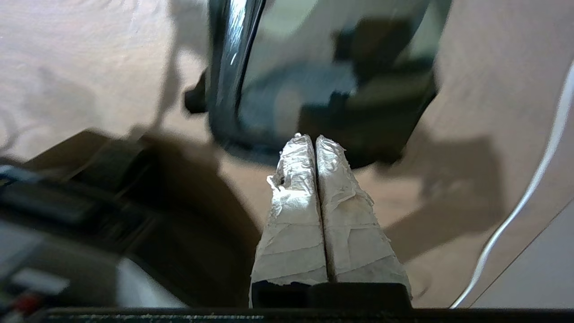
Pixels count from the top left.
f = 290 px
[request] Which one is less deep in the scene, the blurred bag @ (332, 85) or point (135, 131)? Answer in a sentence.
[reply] Out of the blurred bag @ (332, 85) and point (135, 131), closest to the camera is the blurred bag @ (332, 85).
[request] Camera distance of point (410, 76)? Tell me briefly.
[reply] Point (410, 76) lies at roughly 263 mm from the camera.
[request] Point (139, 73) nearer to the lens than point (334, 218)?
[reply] no
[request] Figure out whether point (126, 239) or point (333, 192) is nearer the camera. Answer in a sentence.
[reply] Between point (333, 192) and point (126, 239), the one more in the foreground is point (333, 192).
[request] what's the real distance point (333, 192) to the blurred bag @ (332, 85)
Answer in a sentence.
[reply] The distance separating point (333, 192) and the blurred bag @ (332, 85) is roughly 195 mm.
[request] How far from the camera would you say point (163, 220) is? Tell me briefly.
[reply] The image puts point (163, 220) at a depth of 361 mm.
